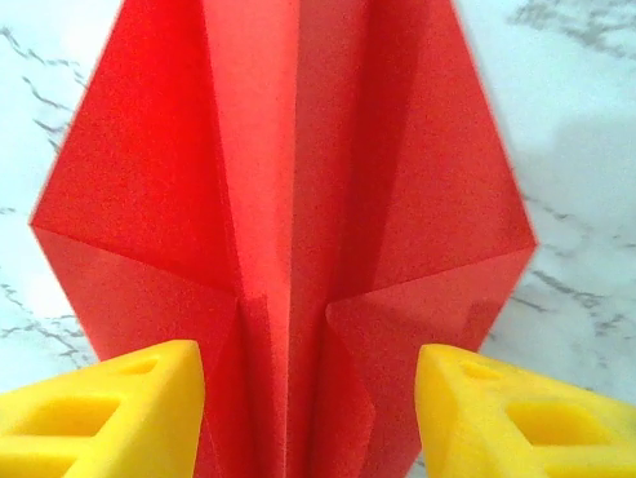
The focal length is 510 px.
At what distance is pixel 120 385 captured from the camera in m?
0.07

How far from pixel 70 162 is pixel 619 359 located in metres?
0.15

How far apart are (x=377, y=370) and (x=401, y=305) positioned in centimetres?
1.7

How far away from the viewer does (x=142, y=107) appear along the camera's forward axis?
12.2 cm

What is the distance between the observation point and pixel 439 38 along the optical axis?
14.0 centimetres

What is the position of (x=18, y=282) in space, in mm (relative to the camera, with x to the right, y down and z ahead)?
(-85, 12, 142)

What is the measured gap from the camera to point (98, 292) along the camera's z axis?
0.12 meters

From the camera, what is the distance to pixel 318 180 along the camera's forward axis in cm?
11.3

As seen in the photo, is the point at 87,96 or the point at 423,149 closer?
the point at 87,96

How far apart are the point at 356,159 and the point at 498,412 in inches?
3.33

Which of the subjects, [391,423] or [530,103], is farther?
[530,103]

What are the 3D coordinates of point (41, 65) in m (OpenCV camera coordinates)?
(-0.082, -0.051, 0.144)

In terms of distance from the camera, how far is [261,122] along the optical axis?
10.6cm

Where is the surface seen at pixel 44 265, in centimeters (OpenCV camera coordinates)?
(-7.8, 0.8, 14.2)

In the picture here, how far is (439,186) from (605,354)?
69 millimetres

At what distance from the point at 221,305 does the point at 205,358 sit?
1.5 cm

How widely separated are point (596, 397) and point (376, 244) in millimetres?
69

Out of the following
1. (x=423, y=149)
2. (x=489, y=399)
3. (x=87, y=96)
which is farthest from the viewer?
(x=423, y=149)

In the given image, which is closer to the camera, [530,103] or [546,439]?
[546,439]

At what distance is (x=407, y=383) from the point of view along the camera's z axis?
4.78 inches

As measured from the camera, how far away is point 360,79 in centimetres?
13.3

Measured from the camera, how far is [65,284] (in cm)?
11.3

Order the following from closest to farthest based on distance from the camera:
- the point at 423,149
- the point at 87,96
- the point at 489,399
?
the point at 489,399, the point at 87,96, the point at 423,149
